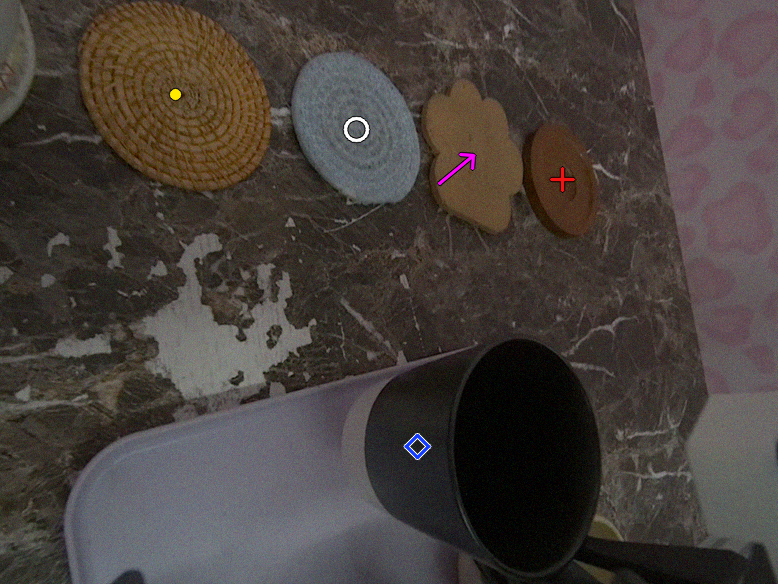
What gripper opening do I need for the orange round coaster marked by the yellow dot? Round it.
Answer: 0.10m
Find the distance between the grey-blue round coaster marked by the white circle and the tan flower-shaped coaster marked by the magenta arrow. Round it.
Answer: 0.12m
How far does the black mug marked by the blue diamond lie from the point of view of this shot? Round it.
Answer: 0.19m
